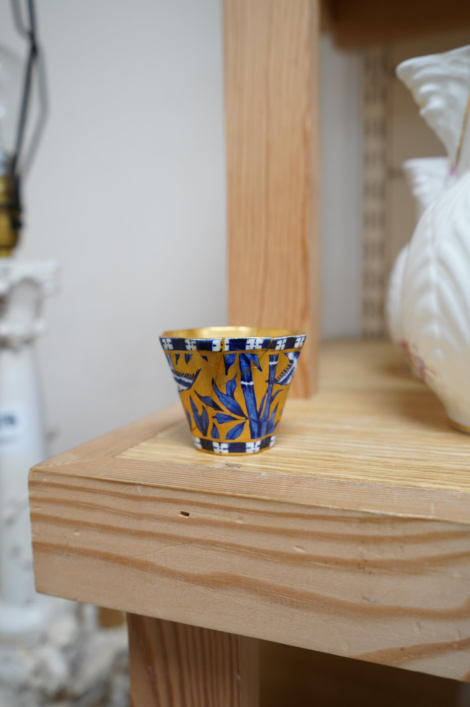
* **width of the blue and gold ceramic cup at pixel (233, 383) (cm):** 4.9
